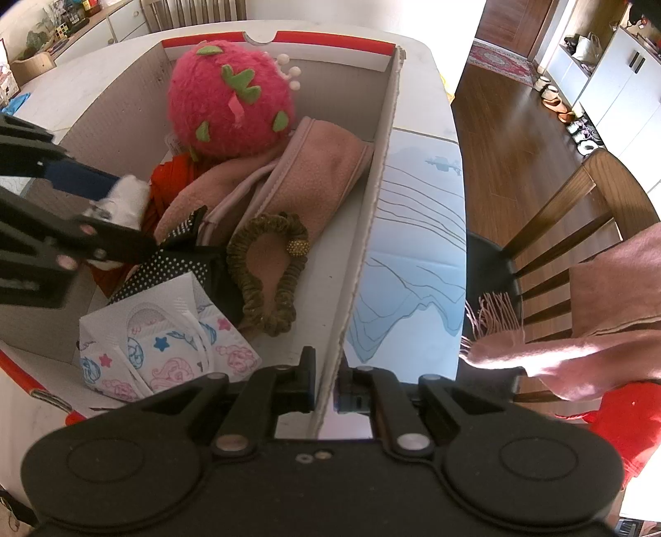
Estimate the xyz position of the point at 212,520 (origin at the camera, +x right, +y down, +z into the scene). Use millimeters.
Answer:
(-18, 37, 35)

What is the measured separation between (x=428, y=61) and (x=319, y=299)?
42.5 cm

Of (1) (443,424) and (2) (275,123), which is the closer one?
(1) (443,424)

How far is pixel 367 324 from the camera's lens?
208 mm

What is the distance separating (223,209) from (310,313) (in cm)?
8.7

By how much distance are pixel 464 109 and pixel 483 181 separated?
629mm

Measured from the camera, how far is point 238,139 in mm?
168

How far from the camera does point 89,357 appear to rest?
0.451ft

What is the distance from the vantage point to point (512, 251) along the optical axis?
1.923ft

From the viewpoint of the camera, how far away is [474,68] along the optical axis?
1.831 metres

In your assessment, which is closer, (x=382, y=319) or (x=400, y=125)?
(x=382, y=319)

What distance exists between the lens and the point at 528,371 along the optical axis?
361 millimetres

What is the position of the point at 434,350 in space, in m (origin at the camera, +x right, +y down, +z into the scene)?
(0.074, 0.049, 0.203)

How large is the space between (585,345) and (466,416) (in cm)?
36.1

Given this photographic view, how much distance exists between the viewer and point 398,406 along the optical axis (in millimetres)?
71

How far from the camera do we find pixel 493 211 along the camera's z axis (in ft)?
4.032

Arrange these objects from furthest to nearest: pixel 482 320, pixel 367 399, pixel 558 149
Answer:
pixel 558 149, pixel 482 320, pixel 367 399

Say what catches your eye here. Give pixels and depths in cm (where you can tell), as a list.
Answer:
- olive scrunchie (269,272): 19.0 cm
- printed mat (413,247): 23.4 cm
- pin (123,198)
- patterned packet (165,347): 14.6 cm
- folded pink cloth (313,174): 19.8 cm
- pink scarf (578,347): 28.4 cm
